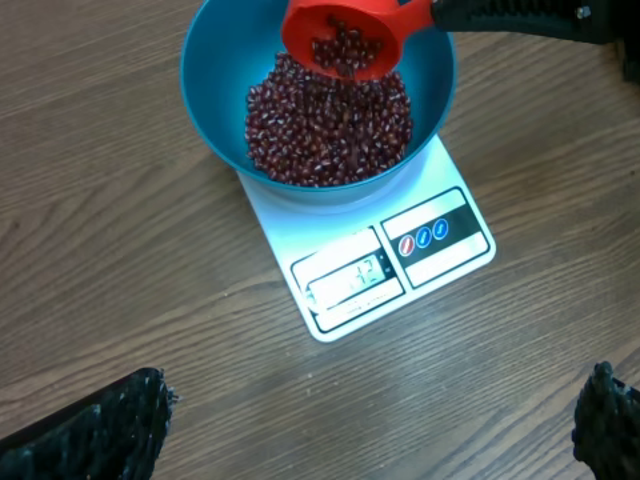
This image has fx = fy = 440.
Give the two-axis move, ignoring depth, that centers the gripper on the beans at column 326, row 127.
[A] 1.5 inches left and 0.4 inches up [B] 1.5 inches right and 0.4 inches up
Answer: A
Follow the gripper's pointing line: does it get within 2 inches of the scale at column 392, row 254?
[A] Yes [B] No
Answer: B
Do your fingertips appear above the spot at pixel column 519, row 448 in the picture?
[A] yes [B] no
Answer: A
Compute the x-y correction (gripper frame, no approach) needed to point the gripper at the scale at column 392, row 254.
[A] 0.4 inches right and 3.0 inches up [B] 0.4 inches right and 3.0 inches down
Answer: B
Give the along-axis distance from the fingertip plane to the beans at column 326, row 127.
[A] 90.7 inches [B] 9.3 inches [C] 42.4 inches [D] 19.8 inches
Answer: B
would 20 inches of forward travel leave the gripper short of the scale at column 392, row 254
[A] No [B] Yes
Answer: A
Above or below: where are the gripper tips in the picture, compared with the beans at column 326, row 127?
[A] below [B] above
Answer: A
